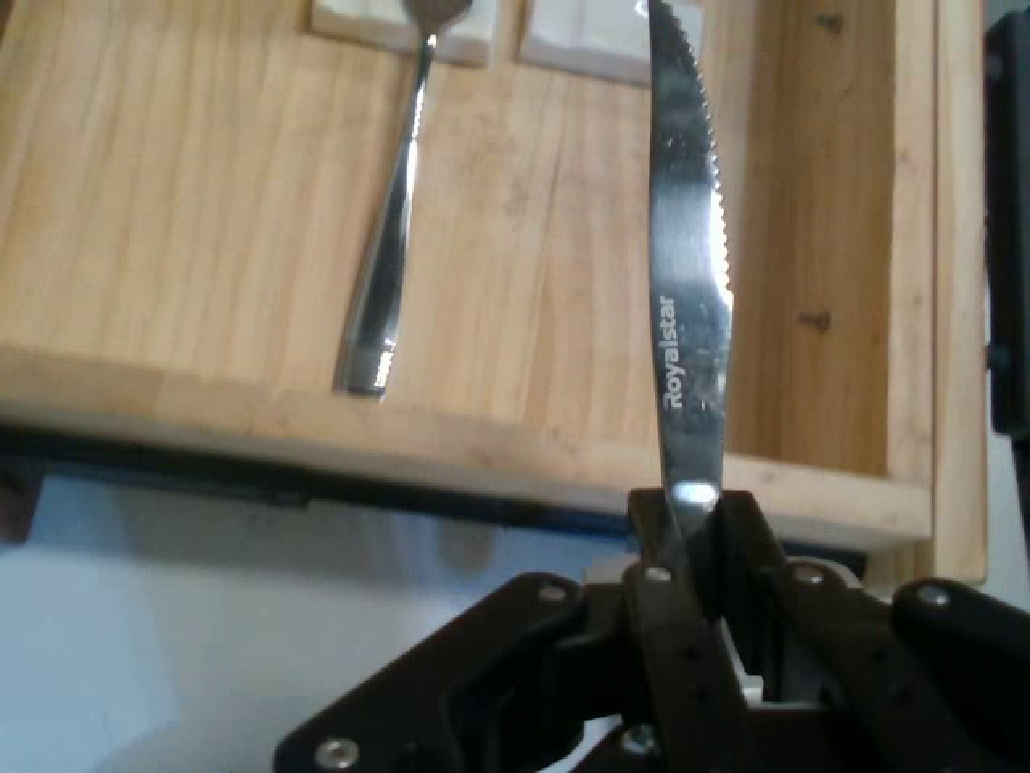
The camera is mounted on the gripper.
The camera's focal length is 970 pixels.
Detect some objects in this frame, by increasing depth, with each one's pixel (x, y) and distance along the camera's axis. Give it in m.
1. silver metal spoon: [372, 327], 0.371 m
2. wooden drawer: [190, 190], 0.382 m
3. white block: [610, 39], 0.407 m

